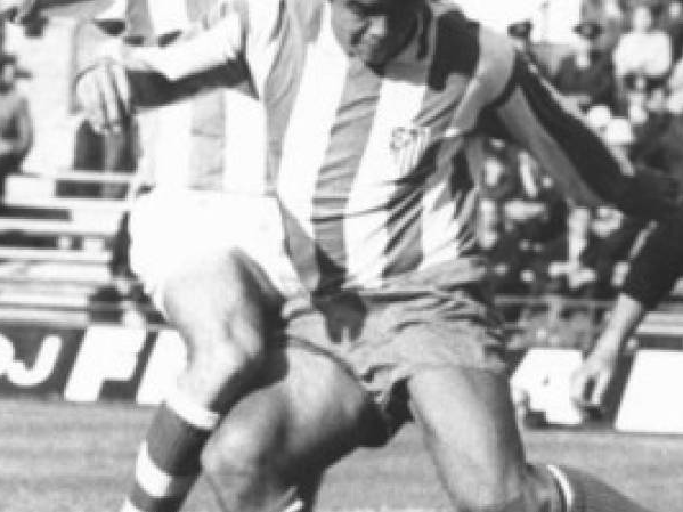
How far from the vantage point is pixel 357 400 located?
355 inches

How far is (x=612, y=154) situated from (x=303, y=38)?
0.97m

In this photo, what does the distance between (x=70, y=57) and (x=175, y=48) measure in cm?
2362

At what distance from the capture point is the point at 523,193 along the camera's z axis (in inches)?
1064

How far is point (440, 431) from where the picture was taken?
8.80 m

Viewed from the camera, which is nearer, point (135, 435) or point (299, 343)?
point (299, 343)

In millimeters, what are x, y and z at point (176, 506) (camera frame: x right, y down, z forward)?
(-463, 702, 9188)

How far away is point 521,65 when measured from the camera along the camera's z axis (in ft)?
29.9

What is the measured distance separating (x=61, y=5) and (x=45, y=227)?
20.2 meters

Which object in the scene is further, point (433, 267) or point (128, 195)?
point (128, 195)

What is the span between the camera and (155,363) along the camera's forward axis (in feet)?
84.3

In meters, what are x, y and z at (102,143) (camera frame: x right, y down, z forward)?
(-2.25, -1.06, 30.84)

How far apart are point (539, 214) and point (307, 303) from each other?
58.2 ft

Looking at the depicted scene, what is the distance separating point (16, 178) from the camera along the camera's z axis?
30.4 meters

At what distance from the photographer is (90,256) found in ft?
97.9

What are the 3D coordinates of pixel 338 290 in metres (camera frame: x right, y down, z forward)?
(-0.01, 0.09, 9.08)

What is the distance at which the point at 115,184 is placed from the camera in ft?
99.5

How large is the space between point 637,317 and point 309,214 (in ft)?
4.05

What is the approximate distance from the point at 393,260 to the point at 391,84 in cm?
49

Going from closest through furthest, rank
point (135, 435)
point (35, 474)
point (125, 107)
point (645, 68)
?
point (125, 107) → point (35, 474) → point (135, 435) → point (645, 68)

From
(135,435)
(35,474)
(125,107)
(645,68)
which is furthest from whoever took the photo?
(645,68)

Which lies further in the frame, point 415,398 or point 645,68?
point 645,68

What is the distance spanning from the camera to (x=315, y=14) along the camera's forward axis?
9.02m
